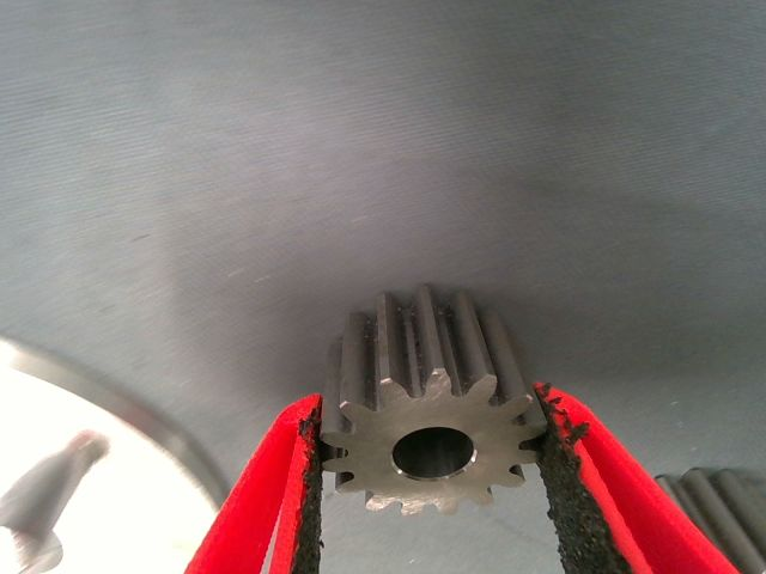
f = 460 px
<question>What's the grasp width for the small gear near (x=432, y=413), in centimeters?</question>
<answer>about 3.7 centimeters</answer>
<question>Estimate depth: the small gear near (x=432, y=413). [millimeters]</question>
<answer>about 78 millimeters</answer>
